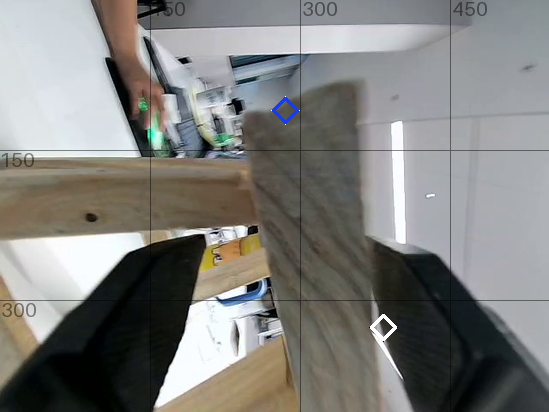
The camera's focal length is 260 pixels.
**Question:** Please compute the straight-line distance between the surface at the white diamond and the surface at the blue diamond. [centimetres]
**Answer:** 7.5 centimeters.

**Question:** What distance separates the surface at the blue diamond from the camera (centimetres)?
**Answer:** 7.3 centimeters.

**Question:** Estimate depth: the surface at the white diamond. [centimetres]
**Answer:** 8.6 centimeters.

